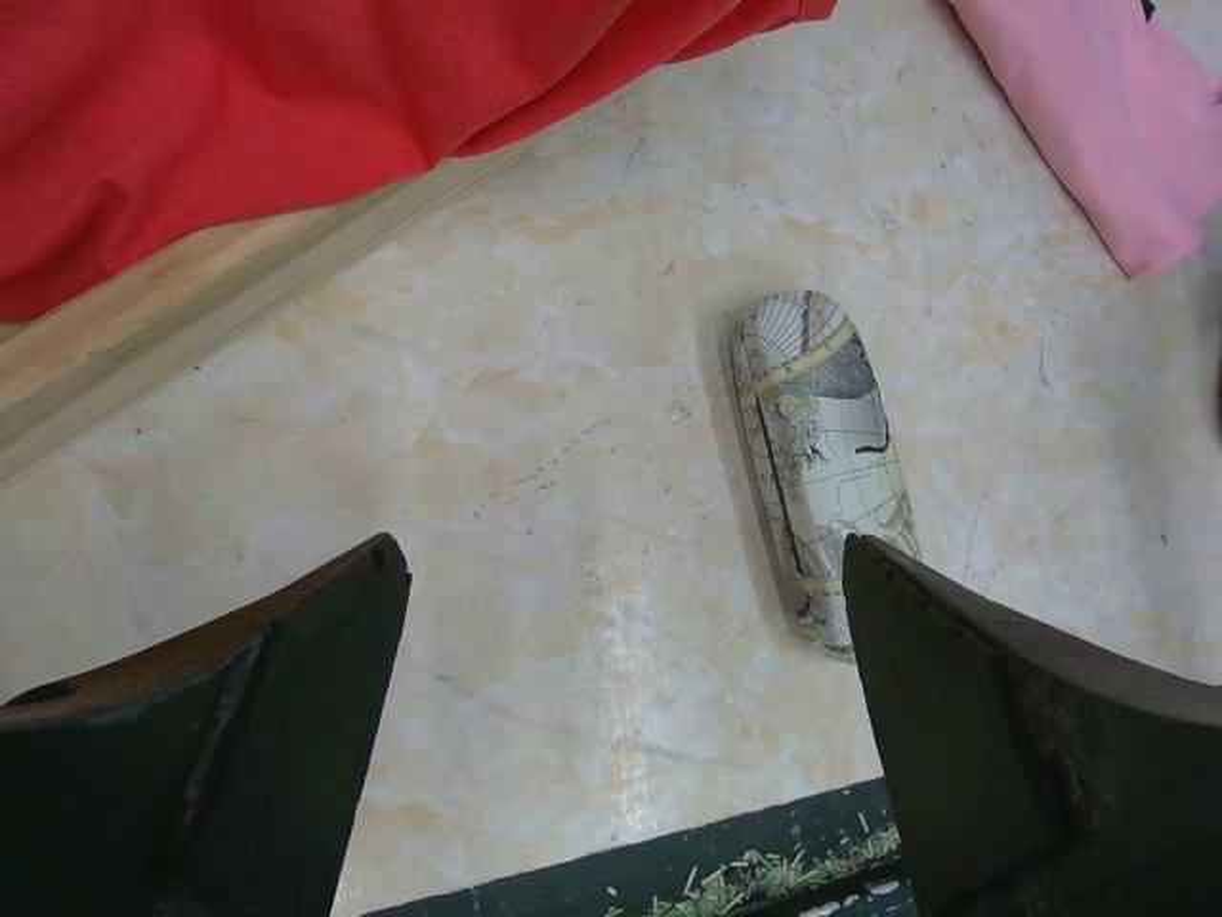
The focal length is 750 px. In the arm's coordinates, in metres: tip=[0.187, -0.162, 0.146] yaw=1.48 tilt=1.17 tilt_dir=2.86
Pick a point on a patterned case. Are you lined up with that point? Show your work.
Patterned case: pixel (825, 459)
Going straight down, the gripper lands at: (484, 601)
Offset right in the image ≈ 0.124 m
Offset up in the image ≈ 0.056 m
Image right, in the arm's axes = (cos(yaw), sin(yaw)) = (cos(1.48), sin(1.48)) = (0.091, 0.996)
Image up, in the arm's axes = (-sin(yaw), cos(yaw)) = (-0.996, 0.091)
Move = offset right × image right + offset up × image up = 0.124 × (0.091, 0.996) + 0.056 × (-0.996, 0.091) = (-0.044, 0.129) m
Goal = tip + move = (0.187, -0.162) + (-0.044, 0.129) = (0.143, -0.033) m
Length of the move = √((-0.044)² + 0.129²) = 0.136 m
Lined up (within 0.02 m)? 0.136 ≥ 0.02, so no
